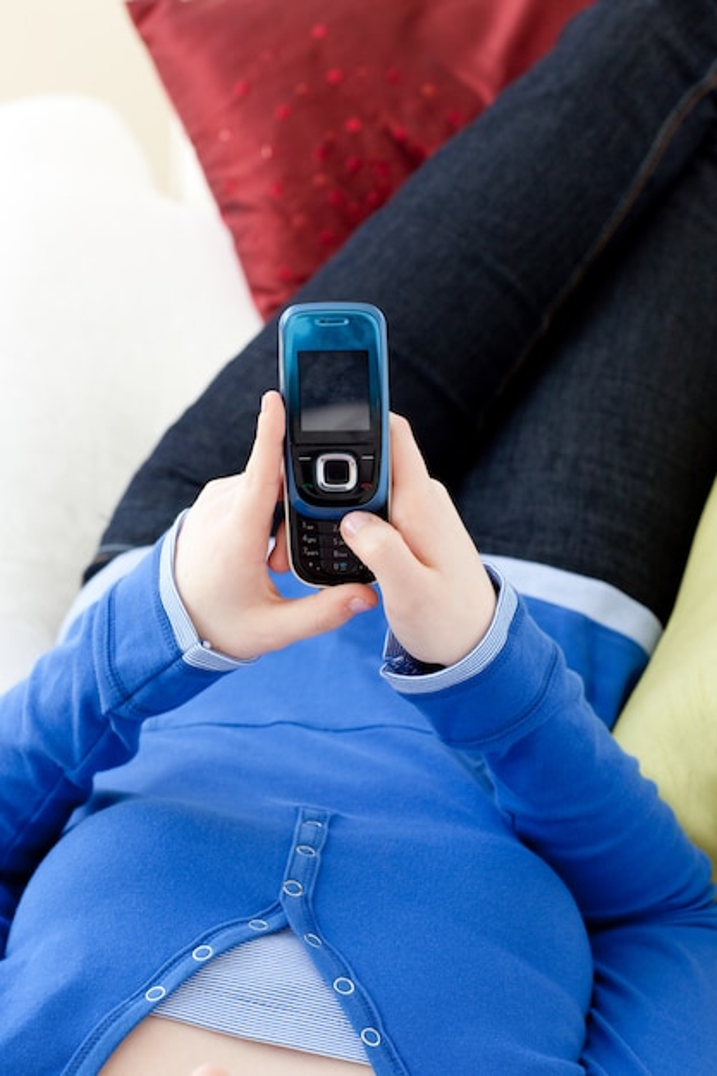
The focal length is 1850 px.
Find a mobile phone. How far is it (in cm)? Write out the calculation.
Position in the image: (334, 430)
Edge pixels: (327, 585), (337, 303)
Span in pixels = sqrt((337 - 327)^2 + (585 - 303)^2) = 282 px
Real span ≈ 12.1 cm
Depth = focal length * real span / span in pixels = 1850 * 12.1 / 282 = 79.4 cm
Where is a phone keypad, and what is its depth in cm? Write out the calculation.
Position in the image: (325, 550)
Edge pixels: (298, 519), (351, 576)
Span in pixels = sqrt((351 - 298)^2 + (576 - 519)^2) = 78 px
Real span ≈ 3.4 cm
Depth = focal length * real span / span in pixels = 1850 * 3.4 / 78 = 80.6 cm
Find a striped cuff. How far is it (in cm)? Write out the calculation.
Position in the image: (183, 619)
Edge pixels: (164, 540), (210, 671)
Span in pixels = sqrt((210 - 164)^2 + (671 - 540)^2) = 139 px
Real span ≈ 6.3 cm
Depth = focal length * real span / span in pixels = 1850 * 6.3 / 139 = 83.8 cm
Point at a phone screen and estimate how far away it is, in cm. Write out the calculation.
Position in the image: (334, 392)
Edge pixels: (329, 351), (337, 432)
Span in pixels = sqrt((337 - 329)^2 + (432 - 351)^2) = 81 px
Real span ≈ 3.5 cm
Depth = focal length * real span / span in pixels = 1850 * 3.5 / 81 = 79.9 cm
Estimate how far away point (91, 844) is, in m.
0.87
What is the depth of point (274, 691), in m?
1.01
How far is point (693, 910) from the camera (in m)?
0.92
